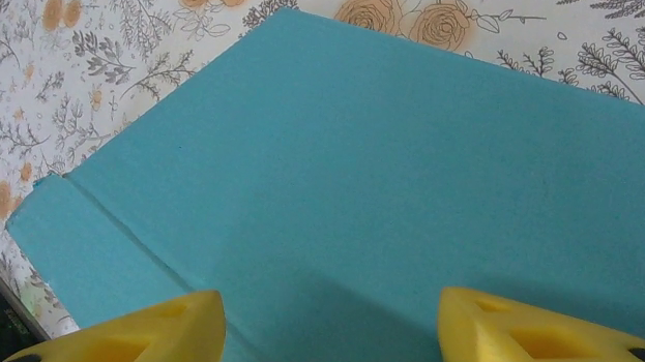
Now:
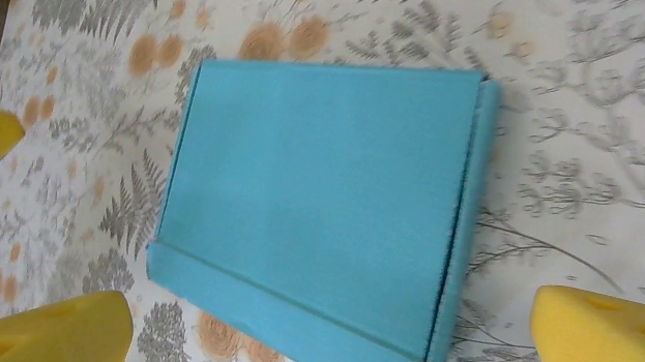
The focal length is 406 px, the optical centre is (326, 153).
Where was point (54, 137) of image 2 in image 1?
[78, 53]
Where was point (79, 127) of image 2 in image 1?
[108, 51]
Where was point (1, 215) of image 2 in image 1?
[13, 125]
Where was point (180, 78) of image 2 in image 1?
[246, 27]
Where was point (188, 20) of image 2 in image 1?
out of view
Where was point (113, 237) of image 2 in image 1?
hidden
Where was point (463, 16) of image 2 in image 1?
out of view
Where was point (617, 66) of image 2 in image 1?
out of view
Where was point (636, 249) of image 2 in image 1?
out of view
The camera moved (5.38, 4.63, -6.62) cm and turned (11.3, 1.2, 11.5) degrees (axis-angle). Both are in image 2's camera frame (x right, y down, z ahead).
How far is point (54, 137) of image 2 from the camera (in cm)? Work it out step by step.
Match in image 1: (78, 53)
Lens distortion: small
Corrected for the turn = (78, 53) rotated by (-11.3, -1.2, -11.5) degrees = (63, 185)
Shift in y = 185 - 137 = 48 px
Pixels from centre = 185 - 153 = 32 px
Depth = (focal length * move down - pixels from centre * move ahead) / shift = (406 * 4.63 - 32 * (-6.62)) / 48 = (1879.78 - (-211.84)) / 48 = 2091.62 / 48 = 43.6 cm
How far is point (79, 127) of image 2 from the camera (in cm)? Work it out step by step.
Match in image 1: (108, 51)
Lens distortion: small
Corrected for the turn = (108, 51) rotated by (-11.3, -1.2, -11.5) degrees = (93, 177)
Shift in y = 177 - 127 = 50 px
Pixels from centre = 177 - 153 = 24 px
Depth = (focal length * move down - pixels from centre * move ahead) / shift = (406 * 4.63 - 24 * (-6.62)) / 50 = (1879.78 - (-158.88)) / 50 = 2038.66 / 50 = 40.8 cm
